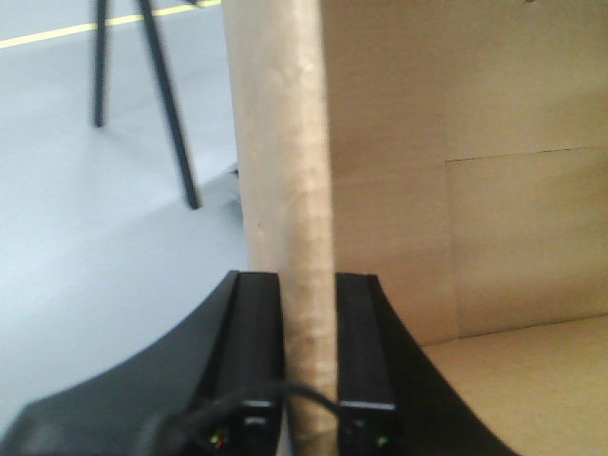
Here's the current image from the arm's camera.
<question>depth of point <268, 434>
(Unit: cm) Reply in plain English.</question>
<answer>The depth of point <268, 434> is 8.2 cm.</answer>
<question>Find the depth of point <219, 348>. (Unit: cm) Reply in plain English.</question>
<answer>In camera coordinates, point <219, 348> has a depth of 8.4 cm.</answer>
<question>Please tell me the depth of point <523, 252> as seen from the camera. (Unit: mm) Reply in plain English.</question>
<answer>From where the picture was taken, point <523, 252> is about 333 mm away.</answer>
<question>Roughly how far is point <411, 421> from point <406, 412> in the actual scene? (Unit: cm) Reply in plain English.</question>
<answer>The direct distance between point <411, 421> and point <406, 412> works out to 0.2 cm.</answer>
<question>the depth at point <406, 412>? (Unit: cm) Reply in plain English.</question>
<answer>The z-distance from the camera to point <406, 412> is 7.2 cm.</answer>
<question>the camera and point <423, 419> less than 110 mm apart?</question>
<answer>yes</answer>
